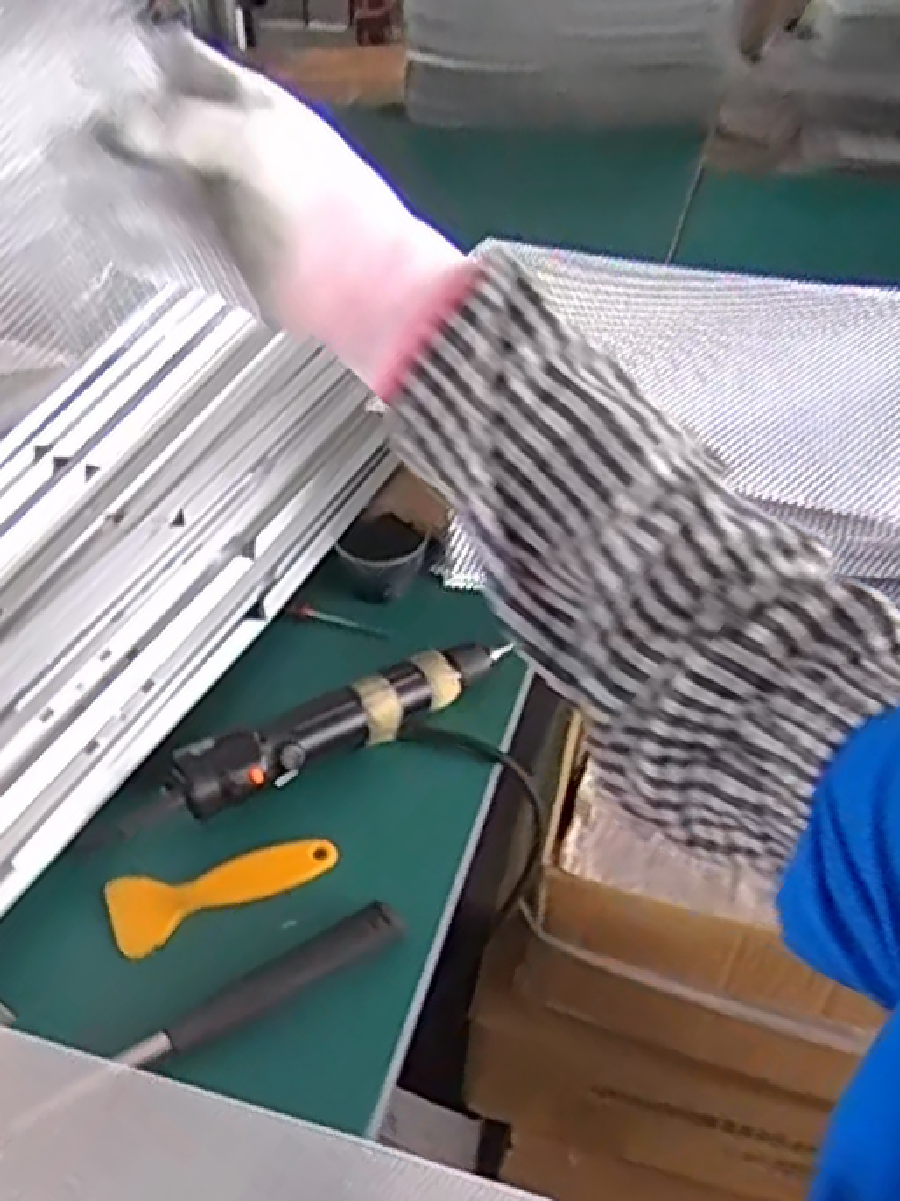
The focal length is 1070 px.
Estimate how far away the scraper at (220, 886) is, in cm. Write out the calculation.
Opposite edges: (106, 912), (339, 861)
Physical size across the view ≈ 13.7 cm
Apparent size = √((339 - 106)² + (912 - 861)²) = 239 px
Distance from the camera = focal length × physical size / apparent size = 1070 × 13.7 / 239 = 61.3 cm
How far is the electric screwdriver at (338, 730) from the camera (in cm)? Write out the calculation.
Opposite edges: (165, 790), (513, 651)
Physical size across the view ≈ 23.1 cm
Apparent size = √((513 - 165)² + (790 - 651)²) = 375 px
Distance from the camera = focal length × physical size / apparent size = 1070 × 23.1 / 375 = 65.9 cm
